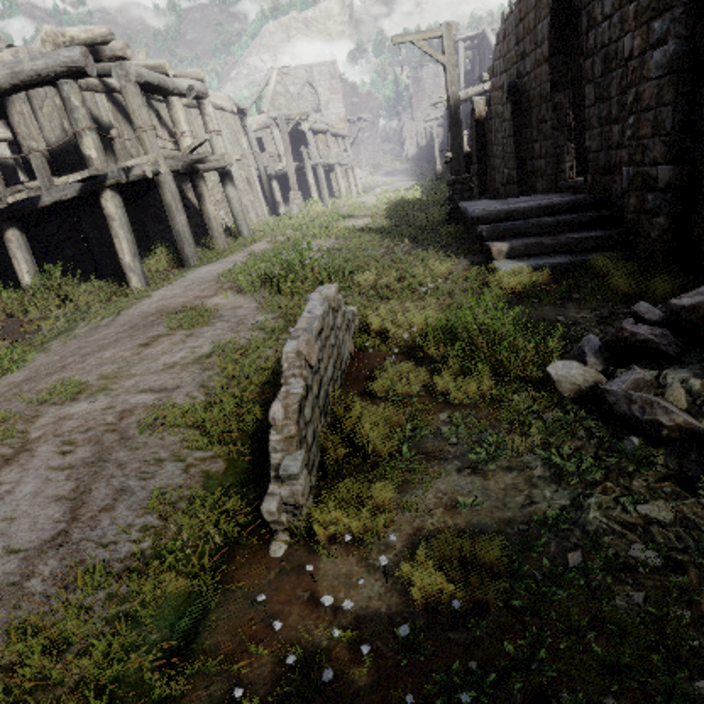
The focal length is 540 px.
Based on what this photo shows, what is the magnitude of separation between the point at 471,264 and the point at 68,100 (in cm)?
863

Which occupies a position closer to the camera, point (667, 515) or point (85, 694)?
point (85, 694)

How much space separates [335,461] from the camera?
169 inches

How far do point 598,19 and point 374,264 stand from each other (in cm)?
577

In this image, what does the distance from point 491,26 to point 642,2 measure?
137ft

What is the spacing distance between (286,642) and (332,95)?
54.3 m

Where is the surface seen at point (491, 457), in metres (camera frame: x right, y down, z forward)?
(1.07, 0.81, 4.09)

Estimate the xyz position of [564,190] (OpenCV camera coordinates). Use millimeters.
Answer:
(4969, -3763, 12444)

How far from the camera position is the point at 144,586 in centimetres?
325

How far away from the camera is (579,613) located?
276cm

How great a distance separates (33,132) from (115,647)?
47.2 ft

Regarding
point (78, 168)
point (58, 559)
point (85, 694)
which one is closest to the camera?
point (85, 694)

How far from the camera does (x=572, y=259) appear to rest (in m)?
8.33

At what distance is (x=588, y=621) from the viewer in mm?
2773

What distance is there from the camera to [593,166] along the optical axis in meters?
10.4

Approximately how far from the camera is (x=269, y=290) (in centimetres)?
880

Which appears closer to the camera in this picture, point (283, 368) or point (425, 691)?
point (425, 691)

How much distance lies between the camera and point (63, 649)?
117 inches

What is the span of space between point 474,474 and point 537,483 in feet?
1.49

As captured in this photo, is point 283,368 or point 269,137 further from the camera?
point 269,137

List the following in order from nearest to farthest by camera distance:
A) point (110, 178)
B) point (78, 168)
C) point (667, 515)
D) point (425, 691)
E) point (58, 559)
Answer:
point (425, 691) < point (667, 515) < point (58, 559) < point (110, 178) < point (78, 168)

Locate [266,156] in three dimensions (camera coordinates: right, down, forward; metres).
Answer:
(-4.87, -11.28, 31.52)

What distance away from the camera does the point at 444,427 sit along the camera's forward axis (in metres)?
4.63
